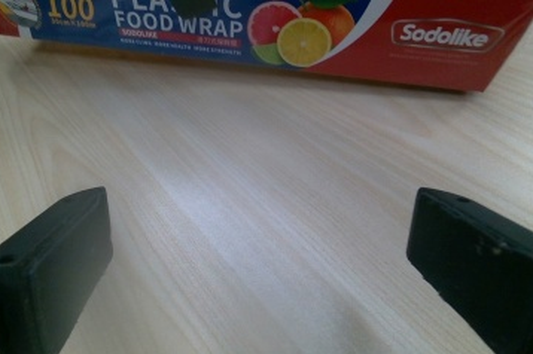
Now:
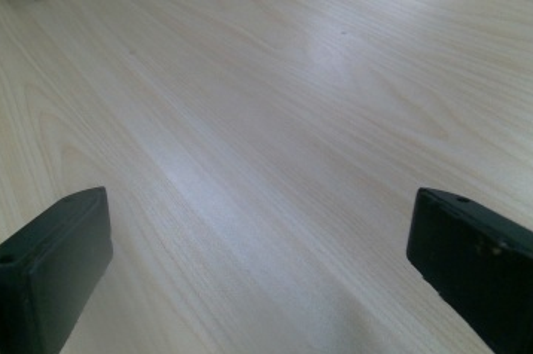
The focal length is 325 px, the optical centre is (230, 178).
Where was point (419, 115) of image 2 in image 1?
[403, 113]
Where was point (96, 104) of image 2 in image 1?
[86, 108]
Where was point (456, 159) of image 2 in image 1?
[439, 156]
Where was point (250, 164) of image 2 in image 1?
[237, 164]
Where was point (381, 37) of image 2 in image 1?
hidden
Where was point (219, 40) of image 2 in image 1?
hidden
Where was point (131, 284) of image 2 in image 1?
[119, 284]
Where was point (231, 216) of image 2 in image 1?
[217, 215]
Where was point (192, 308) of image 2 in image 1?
[178, 306]
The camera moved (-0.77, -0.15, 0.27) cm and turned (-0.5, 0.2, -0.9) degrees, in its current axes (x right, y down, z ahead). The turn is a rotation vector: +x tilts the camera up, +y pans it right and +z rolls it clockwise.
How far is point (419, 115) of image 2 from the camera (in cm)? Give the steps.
Same point in image 1: (403, 113)
Lens distortion: small
Without the rotation = (403, 113) rotated by (0.5, -0.2, 0.9) degrees = (403, 113)
Shift in x = 403 - 419 = -16 px
Pixels from centre = 403 - 230 = 173 px
Depth = (focal length * move right - pixels from centre * move ahead) / shift = (325 * (-0.77) - 173 * 0.27) / (-16) = (-250.25 - 46.71) / (-16) = -296.96 / (-16) = 18.6 cm
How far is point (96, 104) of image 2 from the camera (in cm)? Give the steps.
Same point in image 1: (86, 108)
Lens distortion: small
Without the rotation = (86, 108) rotated by (0.5, -0.2, 0.9) degrees = (86, 103)
Shift in x = 86 - 96 = -10 px
Pixels from centre = 86 - 230 = -144 px
Depth = (focal length * move right - pixels from centre * move ahead) / shift = (325 * (-0.77) - (-144) * 0.27) / (-10) = (-250.25 - (-38.88)) / (-10) = -211.37 / (-10) = 21.1 cm
